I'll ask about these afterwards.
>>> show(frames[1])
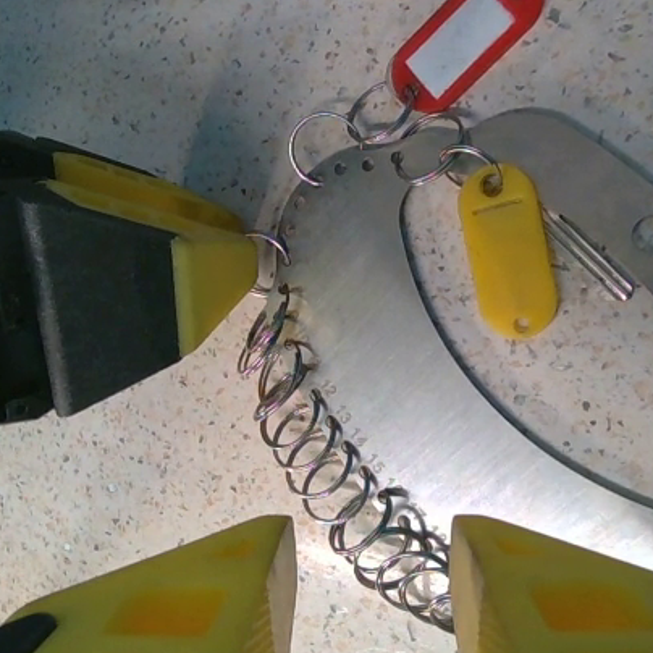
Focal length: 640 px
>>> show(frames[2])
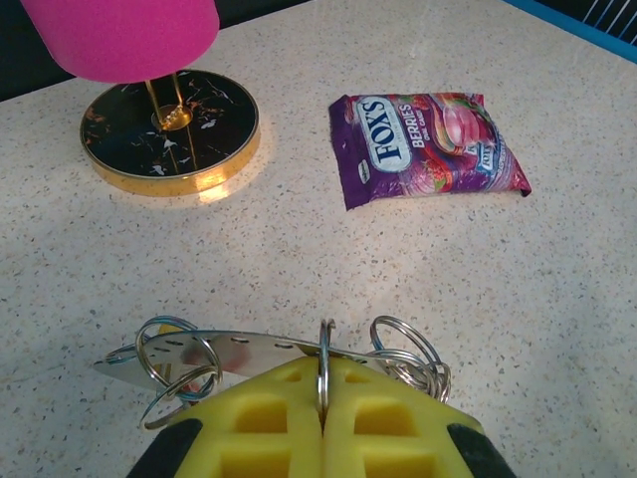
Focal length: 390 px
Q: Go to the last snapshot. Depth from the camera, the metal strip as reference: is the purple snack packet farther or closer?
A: farther
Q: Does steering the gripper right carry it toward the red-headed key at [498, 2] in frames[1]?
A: yes
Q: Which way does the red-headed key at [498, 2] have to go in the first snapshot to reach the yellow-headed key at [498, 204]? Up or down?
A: down
